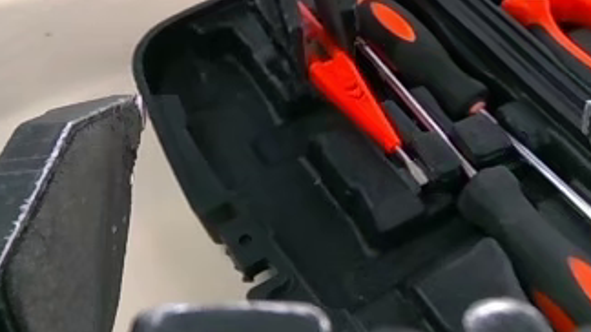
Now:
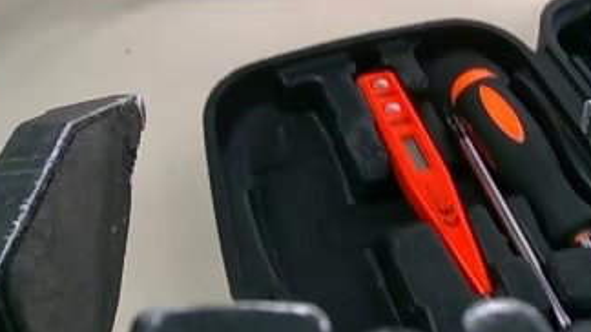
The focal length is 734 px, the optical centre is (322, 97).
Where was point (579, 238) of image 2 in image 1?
[474, 108]
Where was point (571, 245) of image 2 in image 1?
[468, 115]
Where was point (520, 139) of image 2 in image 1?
[412, 39]
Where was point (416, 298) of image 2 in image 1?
[350, 181]
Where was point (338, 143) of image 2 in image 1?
[257, 74]
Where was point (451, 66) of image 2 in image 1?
out of view
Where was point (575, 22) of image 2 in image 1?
out of view
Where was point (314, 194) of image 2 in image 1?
[245, 121]
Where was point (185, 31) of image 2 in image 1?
[96, 8]
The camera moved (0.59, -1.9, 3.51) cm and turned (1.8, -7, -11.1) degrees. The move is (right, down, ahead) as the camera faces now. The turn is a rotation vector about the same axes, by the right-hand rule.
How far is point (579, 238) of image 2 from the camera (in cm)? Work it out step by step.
In image 1: (474, 108)
Lens distortion: small
With the camera's turn undone = (474, 108) rotated by (-1.8, 7, 11.1) degrees = (563, 171)
Parallax in y = 171 - 238 = -67 px
Pixels from centre = 171 - 97 = 74 px
Depth = (focal length × move down - pixels from centre × move ahead) / parallax = (734 × (-1.9) - 74 × 3.51) / (-67) = (-1394.6 - 259.74) / (-67) = -1654.34 / (-67) = 24.7 cm
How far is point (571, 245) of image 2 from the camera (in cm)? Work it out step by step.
In image 1: (468, 115)
Lens distortion: small
With the camera's turn undone = (468, 115) rotated by (-1.8, 7, 11.1) degrees = (555, 177)
Parallax in y = 177 - 245 = -68 px
Pixels from centre = 177 - 97 = 80 px
Depth = (focal length × move down - pixels from centre × move ahead) / parallax = (734 × (-1.9) - 80 × 3.51) / (-68) = (-1394.6 - 280.8) / (-68) = -1675.4 / (-68) = 24.6 cm
